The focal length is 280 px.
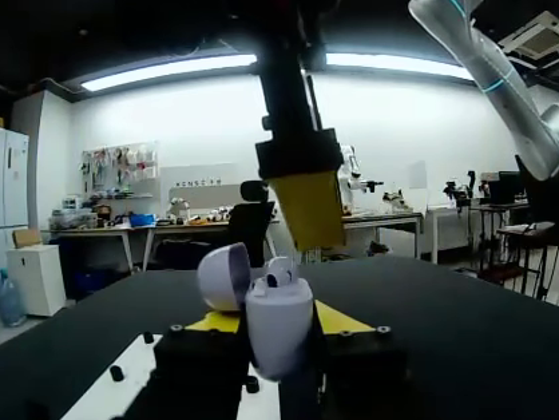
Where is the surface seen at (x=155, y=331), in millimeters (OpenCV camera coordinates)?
(-156, 154, 310)

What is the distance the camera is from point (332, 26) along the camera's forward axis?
8.922ft

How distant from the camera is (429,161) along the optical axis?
3.068 m

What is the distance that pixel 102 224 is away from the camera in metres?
2.734

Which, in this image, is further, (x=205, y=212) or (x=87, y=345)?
(x=205, y=212)

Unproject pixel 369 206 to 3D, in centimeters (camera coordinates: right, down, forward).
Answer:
(91.8, -3.0, 277.4)

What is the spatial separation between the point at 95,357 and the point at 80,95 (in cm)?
420.9

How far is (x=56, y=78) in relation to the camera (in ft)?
8.244

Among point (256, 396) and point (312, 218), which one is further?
point (256, 396)

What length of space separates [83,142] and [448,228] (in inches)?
192.15

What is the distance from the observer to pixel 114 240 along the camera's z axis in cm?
285.4

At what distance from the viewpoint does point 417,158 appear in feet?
10.059

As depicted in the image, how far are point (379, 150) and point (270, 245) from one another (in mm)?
1632

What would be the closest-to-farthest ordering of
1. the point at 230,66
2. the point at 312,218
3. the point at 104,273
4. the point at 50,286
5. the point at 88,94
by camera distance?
the point at 312,218 → the point at 50,286 → the point at 104,273 → the point at 230,66 → the point at 88,94

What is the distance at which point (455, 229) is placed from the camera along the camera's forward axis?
3089 millimetres

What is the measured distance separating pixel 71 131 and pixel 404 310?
4266 millimetres

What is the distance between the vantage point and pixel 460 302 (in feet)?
1.044
